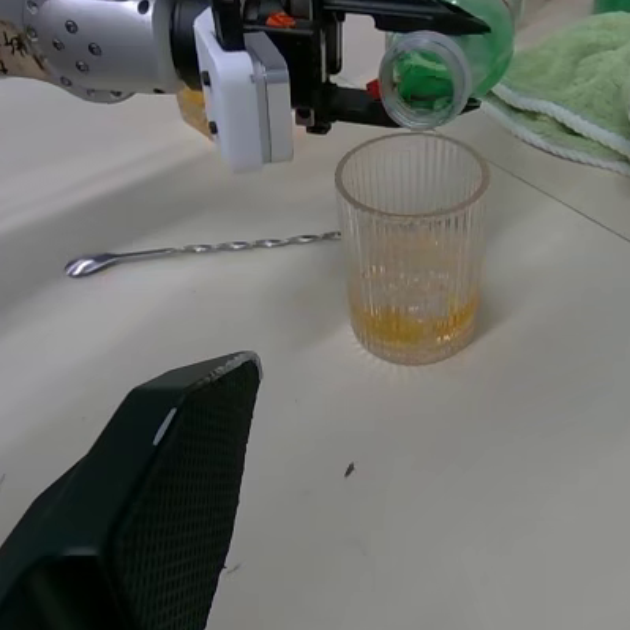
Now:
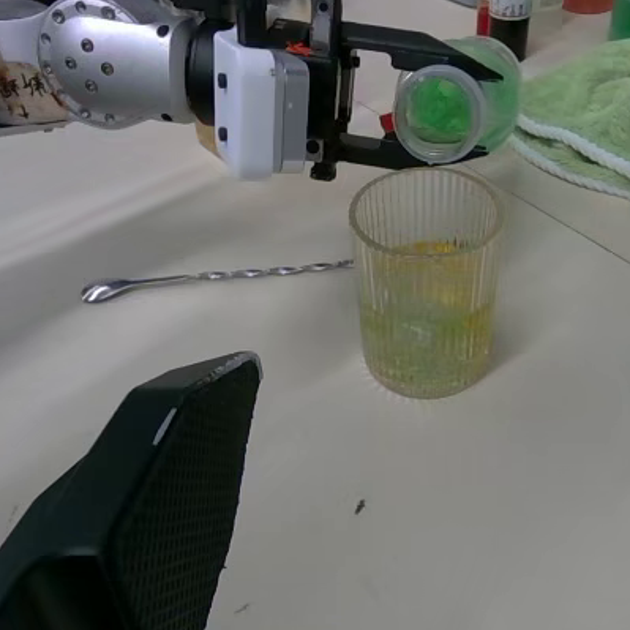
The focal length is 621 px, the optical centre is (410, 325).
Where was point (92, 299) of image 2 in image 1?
[76, 273]
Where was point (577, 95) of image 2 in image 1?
[561, 69]
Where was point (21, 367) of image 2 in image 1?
[6, 341]
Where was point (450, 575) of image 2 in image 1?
[440, 535]
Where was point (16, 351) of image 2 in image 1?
[0, 325]
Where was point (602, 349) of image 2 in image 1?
[587, 316]
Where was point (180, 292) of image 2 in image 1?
[166, 266]
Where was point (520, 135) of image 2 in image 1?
[504, 109]
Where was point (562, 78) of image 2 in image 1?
[546, 52]
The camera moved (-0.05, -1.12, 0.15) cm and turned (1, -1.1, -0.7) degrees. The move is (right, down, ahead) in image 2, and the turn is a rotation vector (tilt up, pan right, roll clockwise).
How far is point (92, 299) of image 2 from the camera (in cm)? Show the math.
Match in image 1: (76, 273)
Lens distortion: small
Without the rotation = (76, 273) rotated by (-1, 1.1, 0.7) degrees = (92, 280)
Parallax in y = 280 - 299 = -19 px
Pixels from centre = 280 - 325 = -45 px
Depth = (focal length * move down - pixels from centre * move ahead) / parallax = (621 * (-1.12) - (-45) * 0.15) / (-19) = (-695.52 - (-6.75)) / (-19) = -688.77 / (-19) = 36.3 cm
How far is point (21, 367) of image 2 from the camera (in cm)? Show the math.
Match in image 1: (6, 341)
Lens distortion: too large to triangulate
Depth by eye: about 33.2 cm
